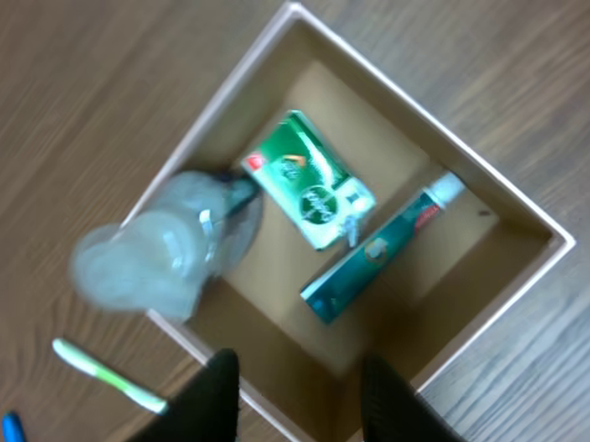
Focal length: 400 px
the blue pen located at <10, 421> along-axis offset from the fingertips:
7.4 inches
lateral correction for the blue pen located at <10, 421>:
left
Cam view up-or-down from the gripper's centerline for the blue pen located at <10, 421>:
down
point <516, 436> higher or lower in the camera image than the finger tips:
lower
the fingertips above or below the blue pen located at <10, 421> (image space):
above
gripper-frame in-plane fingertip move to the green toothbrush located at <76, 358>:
left by 8.0 inches / down by 7.7 inches
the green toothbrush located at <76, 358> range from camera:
14.2 inches
